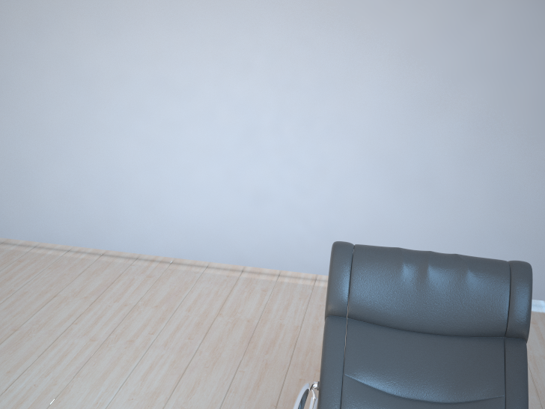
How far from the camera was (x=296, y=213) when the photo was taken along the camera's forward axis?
4.31 m

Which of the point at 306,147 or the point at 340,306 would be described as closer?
the point at 340,306

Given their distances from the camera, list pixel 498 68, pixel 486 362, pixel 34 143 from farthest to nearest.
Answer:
pixel 34 143 → pixel 498 68 → pixel 486 362

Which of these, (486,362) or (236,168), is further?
(236,168)

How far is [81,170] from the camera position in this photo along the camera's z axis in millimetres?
4502

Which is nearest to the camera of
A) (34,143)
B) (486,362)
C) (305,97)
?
(486,362)

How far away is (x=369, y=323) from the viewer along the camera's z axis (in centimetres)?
240

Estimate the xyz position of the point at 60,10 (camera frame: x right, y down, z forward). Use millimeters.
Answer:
(-1320, -1205, 4194)

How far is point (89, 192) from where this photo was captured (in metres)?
4.55

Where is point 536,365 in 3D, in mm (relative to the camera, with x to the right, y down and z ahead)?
(1416, 866, 3506)

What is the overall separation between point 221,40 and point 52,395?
2.22 m

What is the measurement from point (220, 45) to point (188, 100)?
0.41m

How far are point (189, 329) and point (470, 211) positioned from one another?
1852mm

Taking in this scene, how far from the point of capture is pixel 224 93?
4.15 meters

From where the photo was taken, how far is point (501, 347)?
7.51 ft

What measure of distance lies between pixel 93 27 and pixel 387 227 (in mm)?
2229

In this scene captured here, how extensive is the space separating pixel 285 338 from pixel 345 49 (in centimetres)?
172

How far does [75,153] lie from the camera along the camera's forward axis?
4.47 m

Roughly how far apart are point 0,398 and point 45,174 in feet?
6.11

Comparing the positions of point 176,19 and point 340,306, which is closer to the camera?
point 340,306

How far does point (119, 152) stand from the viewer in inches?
174

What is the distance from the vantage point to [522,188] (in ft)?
13.1

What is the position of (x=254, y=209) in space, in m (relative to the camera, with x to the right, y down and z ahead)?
(-0.11, 0.03, 4.35)
